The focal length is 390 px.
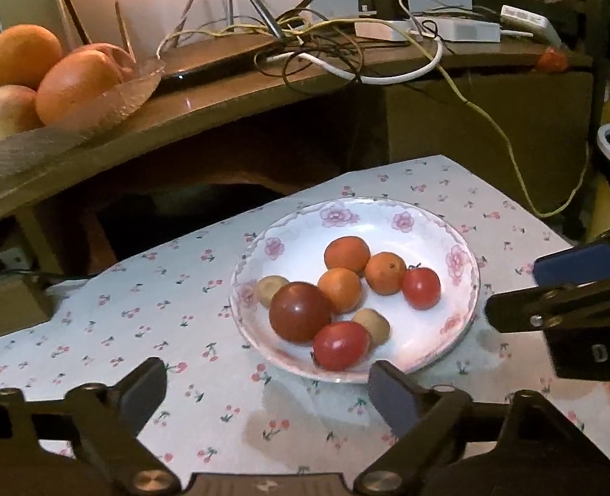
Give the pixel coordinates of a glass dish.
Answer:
(19, 153)

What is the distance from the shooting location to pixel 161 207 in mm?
464

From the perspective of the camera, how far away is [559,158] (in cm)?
52.0

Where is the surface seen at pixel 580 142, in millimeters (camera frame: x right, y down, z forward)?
(477, -187, 528)

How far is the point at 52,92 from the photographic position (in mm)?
257

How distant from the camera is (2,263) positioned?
12.60 inches

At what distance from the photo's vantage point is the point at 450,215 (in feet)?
1.16

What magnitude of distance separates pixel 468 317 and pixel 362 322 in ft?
0.22

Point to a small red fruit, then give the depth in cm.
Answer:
[553, 62], 42.2 cm

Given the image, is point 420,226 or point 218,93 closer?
point 420,226

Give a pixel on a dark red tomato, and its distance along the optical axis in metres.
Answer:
(300, 312), 0.240 metres

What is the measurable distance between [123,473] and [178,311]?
266mm

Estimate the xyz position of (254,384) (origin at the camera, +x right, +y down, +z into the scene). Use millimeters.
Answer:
(-33, 91, 247)

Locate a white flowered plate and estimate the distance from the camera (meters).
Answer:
[436, 346], 0.226 meters

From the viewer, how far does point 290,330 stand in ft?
0.79

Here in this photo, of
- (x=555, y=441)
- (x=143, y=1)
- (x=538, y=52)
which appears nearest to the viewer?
(x=555, y=441)

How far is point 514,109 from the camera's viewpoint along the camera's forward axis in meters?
0.45

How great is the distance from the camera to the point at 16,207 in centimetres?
27.4

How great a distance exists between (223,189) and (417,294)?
27.3 cm

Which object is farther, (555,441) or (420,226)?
(420,226)

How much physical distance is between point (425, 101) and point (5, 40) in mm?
449
